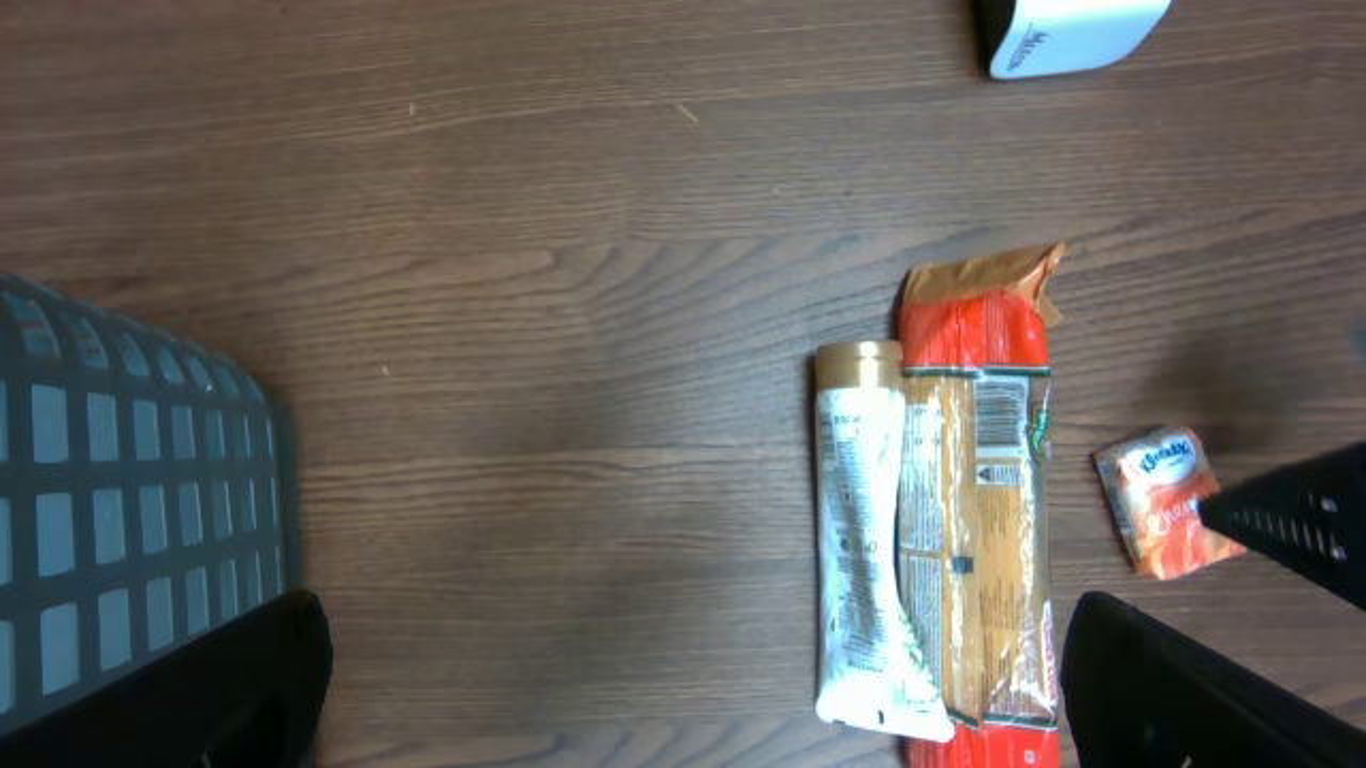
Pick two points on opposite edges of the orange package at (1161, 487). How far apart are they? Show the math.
True size ≈ 7.6 cm
Edges: (1142, 439), (1193, 570)
Size in the image = sqrt((1193 - 1142)^2 + (570 - 439)^2) = 141 px
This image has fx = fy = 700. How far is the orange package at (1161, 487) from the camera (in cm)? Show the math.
Distance = focal length * true size / size in the image = 700 * 7.6 / 141 = 37.7 cm
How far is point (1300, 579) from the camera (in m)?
0.401
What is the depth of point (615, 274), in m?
0.423
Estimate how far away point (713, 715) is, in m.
0.399
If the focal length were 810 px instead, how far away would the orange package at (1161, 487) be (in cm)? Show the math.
Distance = focal length * true size / size in the image = 810 * 7.6 / 141 = 43.7 cm
